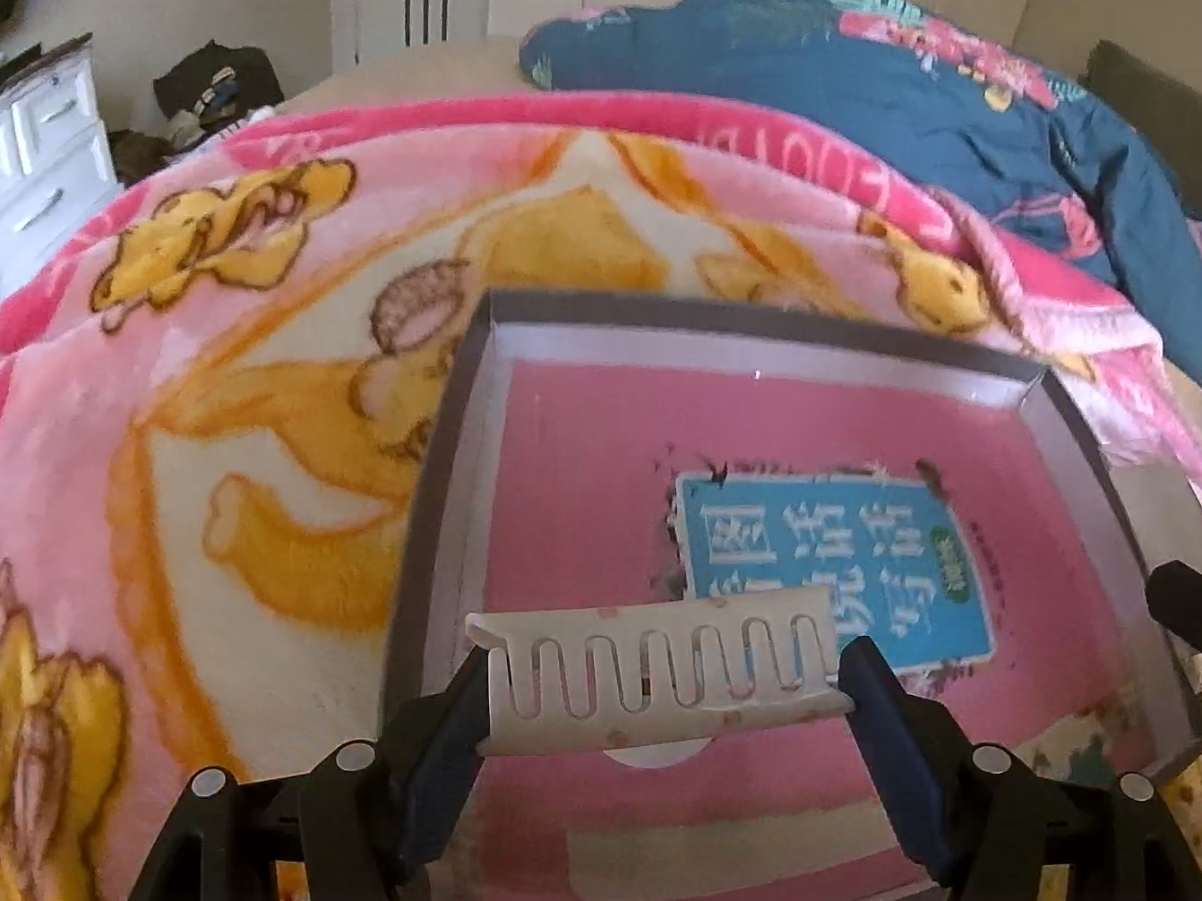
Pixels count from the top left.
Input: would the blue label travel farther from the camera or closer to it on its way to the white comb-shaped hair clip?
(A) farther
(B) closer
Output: B
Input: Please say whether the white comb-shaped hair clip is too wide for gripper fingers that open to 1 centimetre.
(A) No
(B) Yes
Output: B
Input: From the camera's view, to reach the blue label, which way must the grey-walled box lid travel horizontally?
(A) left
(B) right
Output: B
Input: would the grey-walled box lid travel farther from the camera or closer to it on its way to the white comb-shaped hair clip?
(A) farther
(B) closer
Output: B
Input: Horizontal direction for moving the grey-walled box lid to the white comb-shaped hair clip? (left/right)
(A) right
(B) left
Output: A
